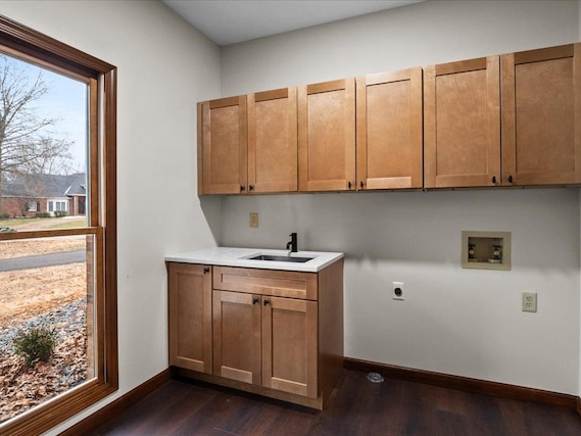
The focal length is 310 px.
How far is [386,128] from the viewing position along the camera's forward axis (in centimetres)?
193

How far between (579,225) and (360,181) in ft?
4.38

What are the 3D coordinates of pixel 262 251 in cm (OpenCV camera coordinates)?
(-22, 28, 256)

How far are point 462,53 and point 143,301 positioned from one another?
2695 mm

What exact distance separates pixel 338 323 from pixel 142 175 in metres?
1.69

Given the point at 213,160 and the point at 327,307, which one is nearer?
the point at 327,307

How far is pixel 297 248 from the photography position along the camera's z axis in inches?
99.3

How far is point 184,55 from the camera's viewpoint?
2440 mm

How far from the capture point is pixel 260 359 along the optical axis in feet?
6.53

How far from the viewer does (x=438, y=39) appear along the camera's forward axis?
2100 millimetres

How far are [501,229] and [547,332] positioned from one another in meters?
0.69

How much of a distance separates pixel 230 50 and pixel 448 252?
247cm

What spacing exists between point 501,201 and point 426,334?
1.03 m

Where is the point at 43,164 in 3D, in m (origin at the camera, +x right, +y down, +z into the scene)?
(-1.25, -0.27, 1.65)

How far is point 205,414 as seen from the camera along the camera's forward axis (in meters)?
1.91

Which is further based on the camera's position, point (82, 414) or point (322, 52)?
point (322, 52)

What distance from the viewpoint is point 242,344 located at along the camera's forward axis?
80.6 inches

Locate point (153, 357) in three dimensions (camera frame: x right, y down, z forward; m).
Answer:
(-0.93, 0.96, 2.18)

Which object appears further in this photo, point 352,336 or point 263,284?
point 352,336

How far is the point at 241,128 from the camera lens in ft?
7.73

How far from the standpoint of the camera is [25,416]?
154 cm
